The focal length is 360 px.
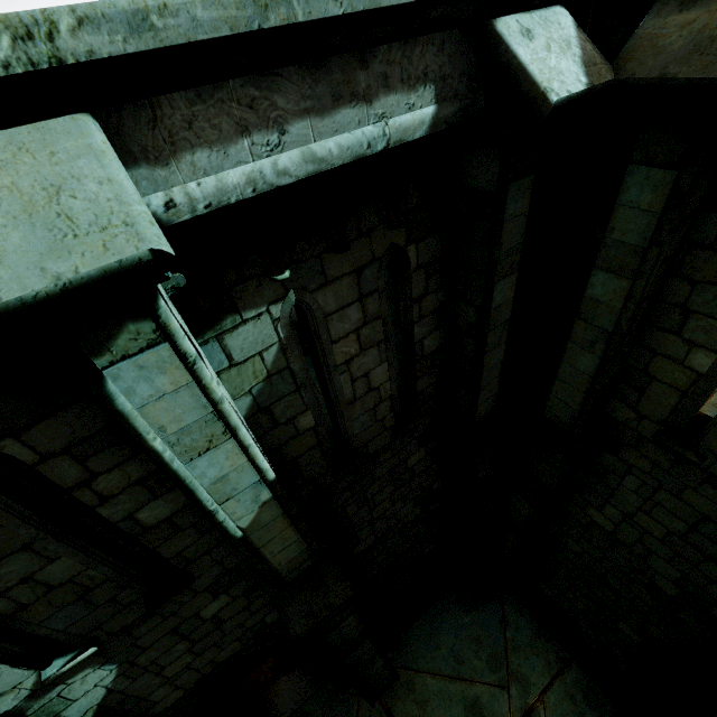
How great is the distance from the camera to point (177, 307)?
2.36 meters

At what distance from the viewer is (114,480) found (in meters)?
2.75

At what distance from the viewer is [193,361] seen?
2.07 m

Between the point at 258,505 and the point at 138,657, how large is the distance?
9.00 feet

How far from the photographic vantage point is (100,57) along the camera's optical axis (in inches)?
53.4

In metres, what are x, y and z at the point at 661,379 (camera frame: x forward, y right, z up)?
(3.91, 3.31, -0.23)

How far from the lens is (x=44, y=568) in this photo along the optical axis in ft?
9.15

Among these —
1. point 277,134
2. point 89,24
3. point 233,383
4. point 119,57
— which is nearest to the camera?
point 89,24

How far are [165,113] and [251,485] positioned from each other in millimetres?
2552

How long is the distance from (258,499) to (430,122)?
10.5 ft

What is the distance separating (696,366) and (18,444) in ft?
18.6

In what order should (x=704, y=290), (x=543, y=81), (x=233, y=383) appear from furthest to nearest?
(x=704, y=290) > (x=233, y=383) > (x=543, y=81)

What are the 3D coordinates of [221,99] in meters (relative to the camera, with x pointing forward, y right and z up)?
(1.75, -0.67, 1.27)

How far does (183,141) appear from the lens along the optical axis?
175 centimetres

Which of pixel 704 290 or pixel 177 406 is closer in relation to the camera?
pixel 177 406

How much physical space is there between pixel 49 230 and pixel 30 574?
2924 millimetres

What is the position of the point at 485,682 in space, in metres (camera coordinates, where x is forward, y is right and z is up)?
(7.39, 2.62, -6.69)

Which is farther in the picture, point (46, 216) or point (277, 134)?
point (277, 134)

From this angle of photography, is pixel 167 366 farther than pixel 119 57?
Yes

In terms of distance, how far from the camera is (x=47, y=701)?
141 inches

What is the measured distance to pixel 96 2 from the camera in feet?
4.28

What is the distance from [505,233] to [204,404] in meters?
2.84

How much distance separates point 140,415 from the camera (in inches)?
82.4
